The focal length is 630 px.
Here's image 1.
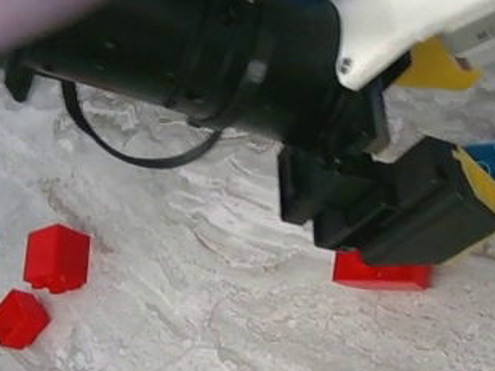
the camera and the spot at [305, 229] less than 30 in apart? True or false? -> True
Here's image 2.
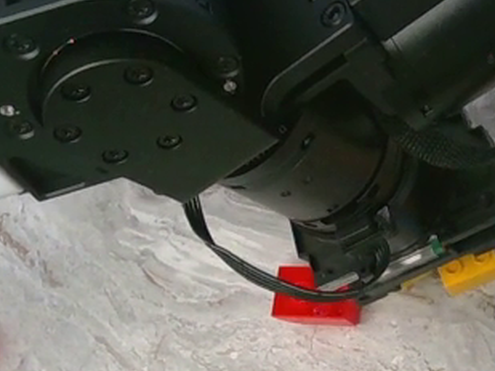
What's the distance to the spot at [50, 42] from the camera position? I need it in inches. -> ~5.3 in
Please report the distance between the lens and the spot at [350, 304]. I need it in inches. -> ~13.8 in
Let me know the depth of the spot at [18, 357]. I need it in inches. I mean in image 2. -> ~19.0 in
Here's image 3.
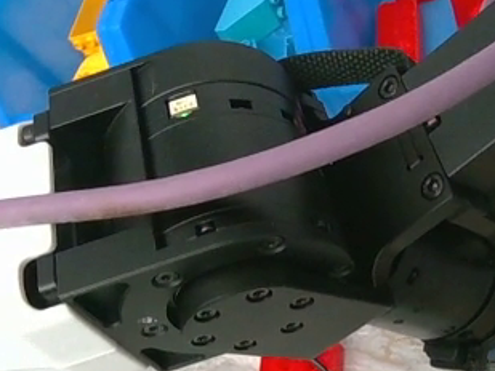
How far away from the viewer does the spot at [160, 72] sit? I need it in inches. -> ~6.7 in
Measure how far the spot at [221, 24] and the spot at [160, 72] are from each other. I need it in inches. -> ~15.1 in
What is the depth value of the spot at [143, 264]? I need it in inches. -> ~5.5 in
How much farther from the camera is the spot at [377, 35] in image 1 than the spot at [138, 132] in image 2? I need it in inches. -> 2.3 in
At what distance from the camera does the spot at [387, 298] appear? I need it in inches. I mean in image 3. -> ~6.6 in
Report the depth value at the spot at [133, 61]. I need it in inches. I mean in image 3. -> ~7.0 in
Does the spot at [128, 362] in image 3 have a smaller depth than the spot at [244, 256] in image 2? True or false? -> True
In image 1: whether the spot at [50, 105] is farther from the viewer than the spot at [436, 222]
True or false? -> True
